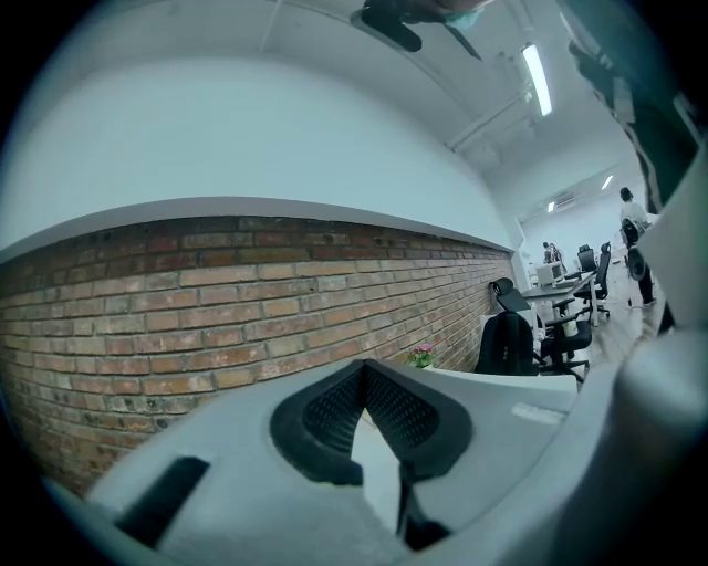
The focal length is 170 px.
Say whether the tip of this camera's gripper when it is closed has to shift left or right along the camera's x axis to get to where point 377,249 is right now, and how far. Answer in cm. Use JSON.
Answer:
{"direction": "right", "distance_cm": 8.5}

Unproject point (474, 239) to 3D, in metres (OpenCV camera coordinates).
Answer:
(0.963, -0.345, 1.194)

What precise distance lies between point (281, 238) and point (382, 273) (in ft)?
1.399

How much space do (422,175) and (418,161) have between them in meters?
0.149

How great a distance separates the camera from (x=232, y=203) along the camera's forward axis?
0.373m

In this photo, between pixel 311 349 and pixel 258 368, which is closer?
pixel 258 368

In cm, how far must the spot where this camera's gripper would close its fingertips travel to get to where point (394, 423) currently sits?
4.6

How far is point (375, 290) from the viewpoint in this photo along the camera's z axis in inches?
26.70

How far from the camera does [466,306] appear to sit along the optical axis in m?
1.045

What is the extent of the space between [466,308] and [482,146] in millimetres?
2760

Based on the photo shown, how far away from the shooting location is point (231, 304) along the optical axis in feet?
1.356

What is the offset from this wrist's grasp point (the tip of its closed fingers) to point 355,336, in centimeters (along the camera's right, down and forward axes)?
(-1.3, 14.7, 47.2)

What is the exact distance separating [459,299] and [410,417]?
3.797 feet

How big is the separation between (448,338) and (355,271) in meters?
0.676

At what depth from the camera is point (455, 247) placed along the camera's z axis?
1.161 m

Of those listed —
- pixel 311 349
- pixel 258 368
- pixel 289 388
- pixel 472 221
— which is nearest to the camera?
pixel 289 388

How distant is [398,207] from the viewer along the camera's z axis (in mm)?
680

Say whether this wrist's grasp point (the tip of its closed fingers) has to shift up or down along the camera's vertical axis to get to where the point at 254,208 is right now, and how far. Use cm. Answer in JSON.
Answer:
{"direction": "up", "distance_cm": 26.7}

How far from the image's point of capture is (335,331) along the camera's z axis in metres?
0.551

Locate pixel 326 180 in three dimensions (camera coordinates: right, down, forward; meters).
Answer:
(-0.103, -0.342, 0.514)

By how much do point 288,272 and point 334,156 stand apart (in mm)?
486

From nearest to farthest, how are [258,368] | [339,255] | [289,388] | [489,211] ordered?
1. [289,388]
2. [258,368]
3. [339,255]
4. [489,211]

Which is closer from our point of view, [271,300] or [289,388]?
[289,388]

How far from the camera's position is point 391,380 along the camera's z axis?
0.267 feet

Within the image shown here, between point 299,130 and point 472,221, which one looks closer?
point 299,130

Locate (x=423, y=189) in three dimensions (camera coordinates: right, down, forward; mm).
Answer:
(381, -530, 859)

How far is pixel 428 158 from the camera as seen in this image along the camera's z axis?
1091 mm
